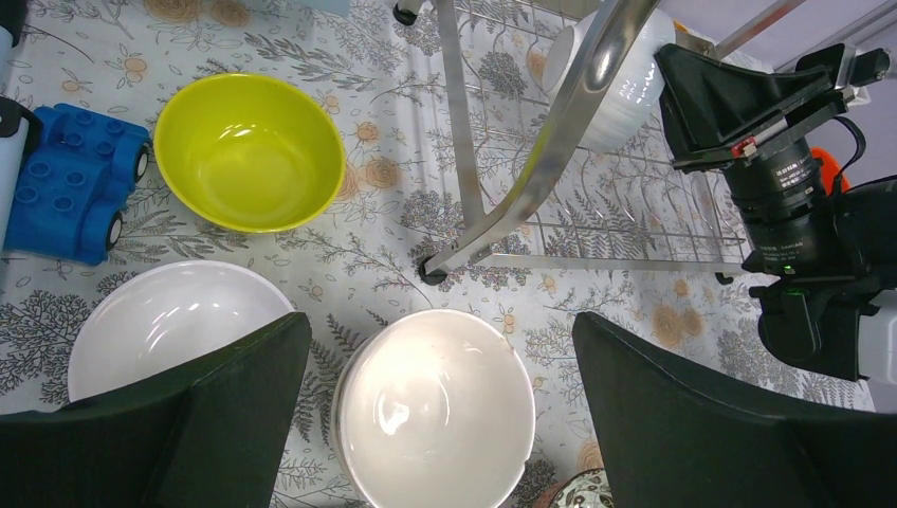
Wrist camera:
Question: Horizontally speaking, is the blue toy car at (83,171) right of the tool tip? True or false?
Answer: false

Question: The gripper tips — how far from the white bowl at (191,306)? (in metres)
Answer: 0.19 m

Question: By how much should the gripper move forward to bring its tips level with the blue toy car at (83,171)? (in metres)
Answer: 0.12 m

